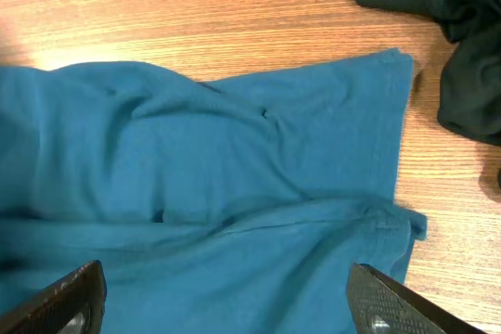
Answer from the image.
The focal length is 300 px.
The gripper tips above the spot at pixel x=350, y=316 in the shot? yes
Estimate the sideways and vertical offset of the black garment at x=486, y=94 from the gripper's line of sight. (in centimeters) right: 19.7, up: 2.6
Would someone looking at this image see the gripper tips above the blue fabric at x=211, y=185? no
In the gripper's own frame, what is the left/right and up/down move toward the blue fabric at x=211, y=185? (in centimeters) left: 2.1, down: 6.8
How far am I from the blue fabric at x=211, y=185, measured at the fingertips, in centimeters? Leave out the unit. 20.1
